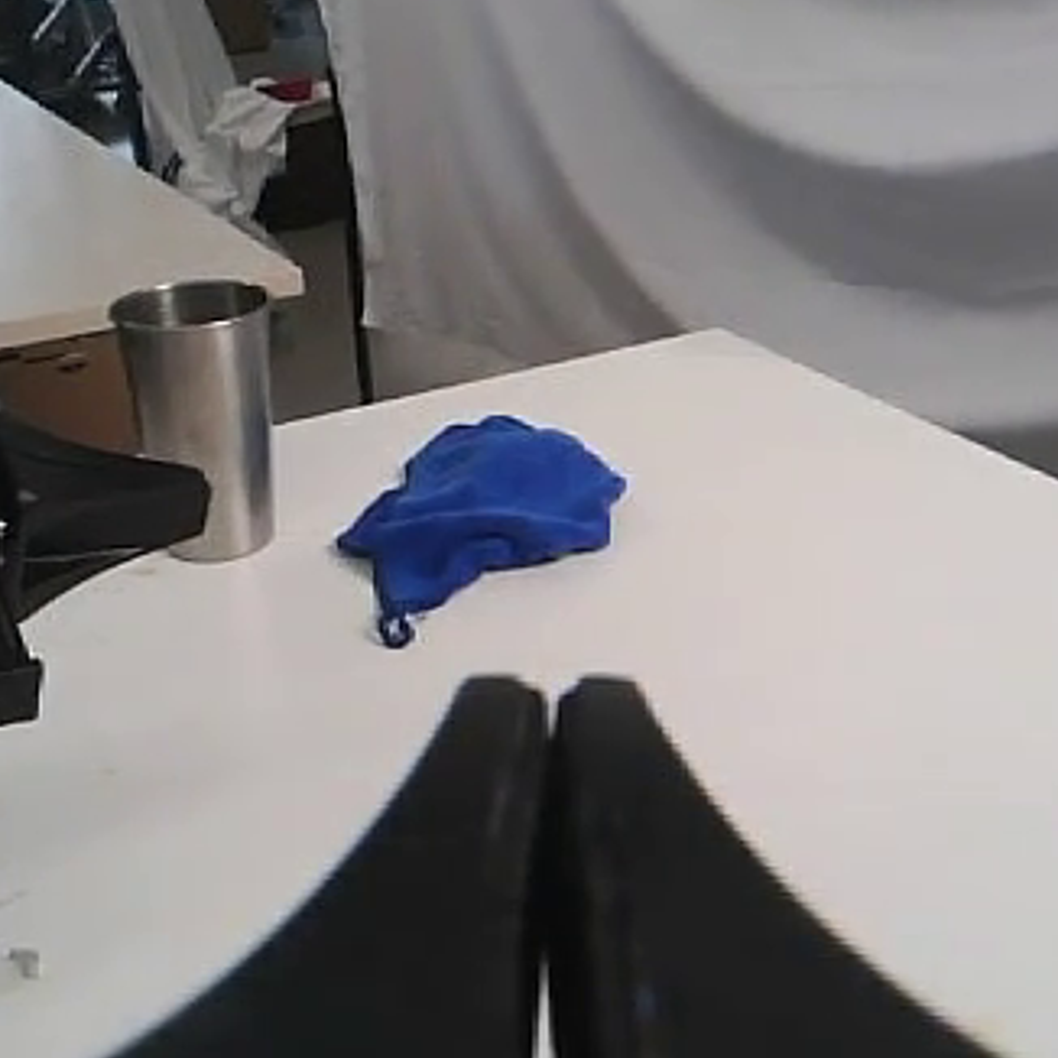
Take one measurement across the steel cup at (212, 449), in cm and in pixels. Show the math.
Real size ≈ 15.6 cm
Edges: (185, 285), (231, 560)
Apparent size = √((231 - 185)² + (560 - 285)²) = 279 px
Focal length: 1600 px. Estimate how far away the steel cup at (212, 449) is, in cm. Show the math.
Distance from the camera = focal length · real size / apparent size = 1600 · 15.6 / 279 = 89.5 cm
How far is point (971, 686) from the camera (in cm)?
76.7
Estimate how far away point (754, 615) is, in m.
0.837
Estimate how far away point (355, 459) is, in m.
1.046
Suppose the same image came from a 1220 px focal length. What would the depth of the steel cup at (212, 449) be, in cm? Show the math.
Distance from the camera = focal length · real size / apparent size = 1220 · 15.6 / 279 = 68.2 cm
